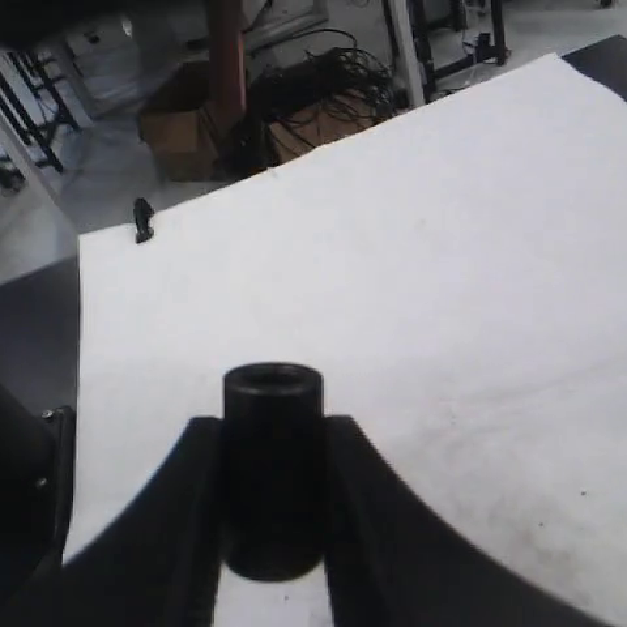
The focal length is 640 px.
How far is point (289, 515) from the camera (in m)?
0.104
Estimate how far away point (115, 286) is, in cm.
69.9
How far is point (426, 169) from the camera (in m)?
0.657
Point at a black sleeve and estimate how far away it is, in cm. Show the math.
Pixel: (272, 457)
Edges: (273, 362), (273, 581)
Size in pixels = 581 - 362 = 219 px
Actual size ≈ 3.5 cm
Distance = focal length × actual size / size in pixels = 640 × 3.5 / 219 = 10.2 cm
